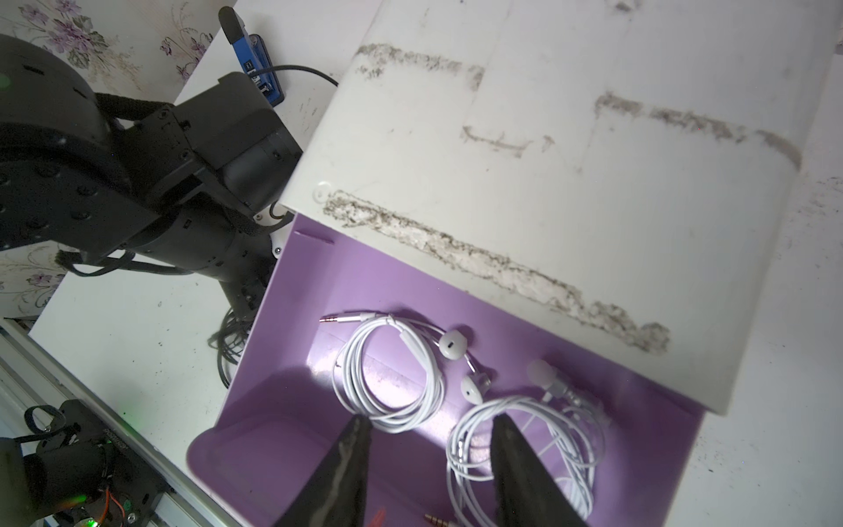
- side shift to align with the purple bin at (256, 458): 8.9 centimetres left
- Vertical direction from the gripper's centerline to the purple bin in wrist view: down
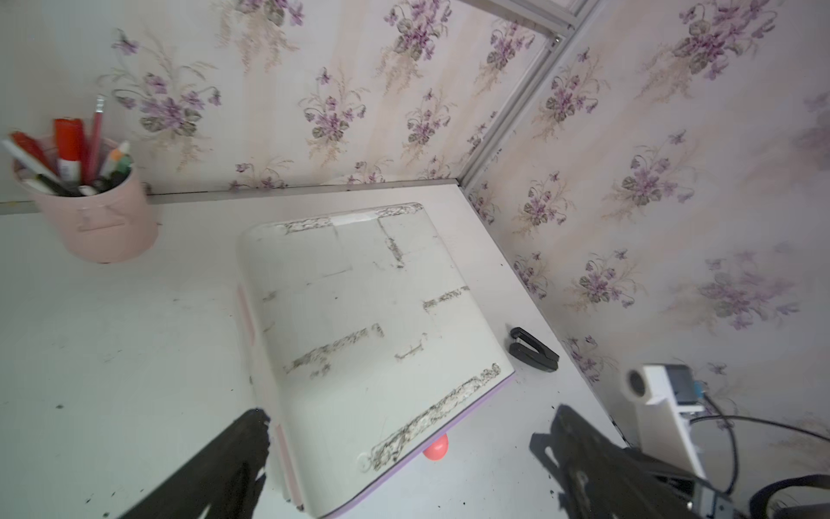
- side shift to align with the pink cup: 35.3 centimetres left
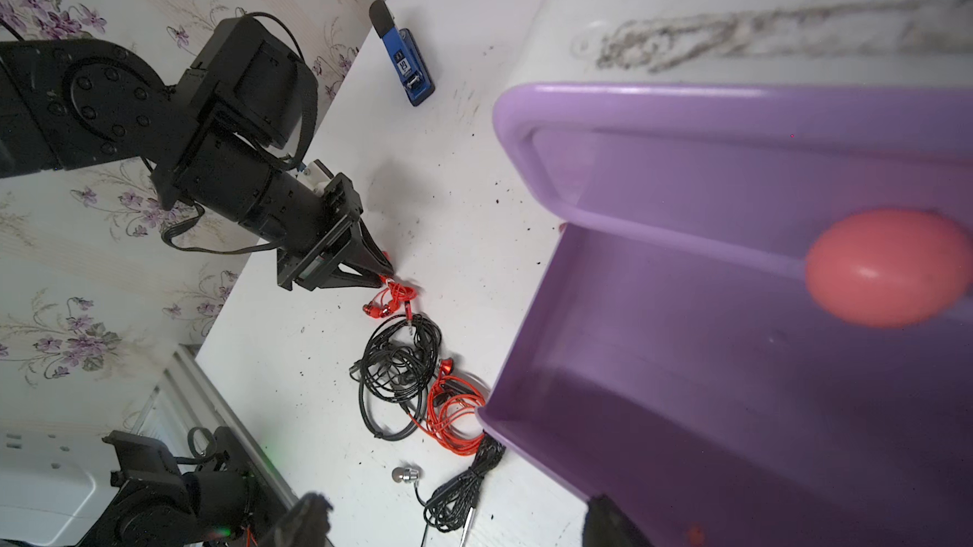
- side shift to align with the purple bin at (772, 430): 14.2 centimetres right
